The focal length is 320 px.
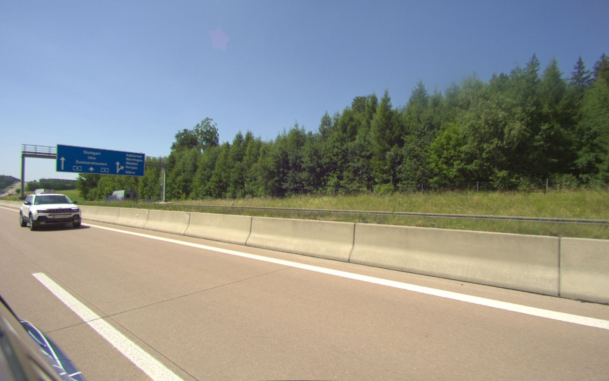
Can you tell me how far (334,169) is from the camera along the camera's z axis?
42441 millimetres

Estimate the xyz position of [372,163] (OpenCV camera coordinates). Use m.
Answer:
(9.04, -3.16, 39.52)

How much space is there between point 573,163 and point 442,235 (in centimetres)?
3244

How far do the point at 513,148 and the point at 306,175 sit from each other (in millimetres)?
25133

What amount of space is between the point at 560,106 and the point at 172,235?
36.4 metres

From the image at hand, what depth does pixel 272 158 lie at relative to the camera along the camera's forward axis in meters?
50.1

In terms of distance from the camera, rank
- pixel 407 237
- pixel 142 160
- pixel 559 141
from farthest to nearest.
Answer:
pixel 142 160 > pixel 559 141 > pixel 407 237

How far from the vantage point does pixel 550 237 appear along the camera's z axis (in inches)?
185

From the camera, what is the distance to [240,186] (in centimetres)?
5766

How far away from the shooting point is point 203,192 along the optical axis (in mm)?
63673

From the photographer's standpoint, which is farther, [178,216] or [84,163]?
[84,163]

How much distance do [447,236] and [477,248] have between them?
1.64ft

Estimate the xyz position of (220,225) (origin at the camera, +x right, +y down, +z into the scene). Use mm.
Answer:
(-2542, 1120, 10190)

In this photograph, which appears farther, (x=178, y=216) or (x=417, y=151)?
(x=417, y=151)

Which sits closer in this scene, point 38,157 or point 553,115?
point 553,115

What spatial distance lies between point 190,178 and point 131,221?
6206 centimetres

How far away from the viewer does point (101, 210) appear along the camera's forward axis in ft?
59.0

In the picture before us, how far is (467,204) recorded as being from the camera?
26255 millimetres

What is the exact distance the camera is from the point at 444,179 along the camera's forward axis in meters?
33.3

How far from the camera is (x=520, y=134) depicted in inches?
1116

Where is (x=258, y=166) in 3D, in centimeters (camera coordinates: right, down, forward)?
(-638, -336, 4881)

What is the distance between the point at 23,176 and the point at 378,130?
49.2m

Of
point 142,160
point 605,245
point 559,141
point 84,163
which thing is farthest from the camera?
point 142,160
